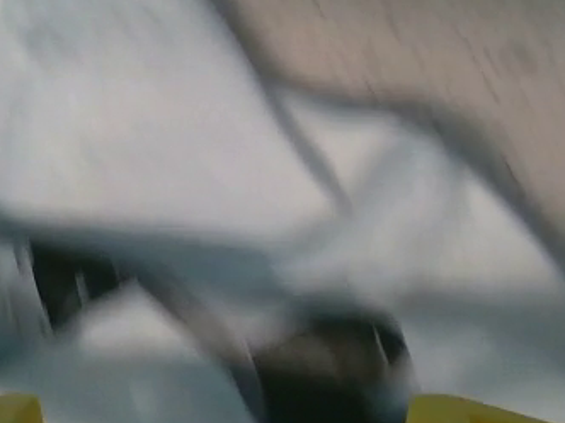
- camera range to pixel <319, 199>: 19.7 centimetres
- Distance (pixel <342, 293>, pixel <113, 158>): 8.4 centimetres
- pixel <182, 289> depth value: 20.6 centimetres
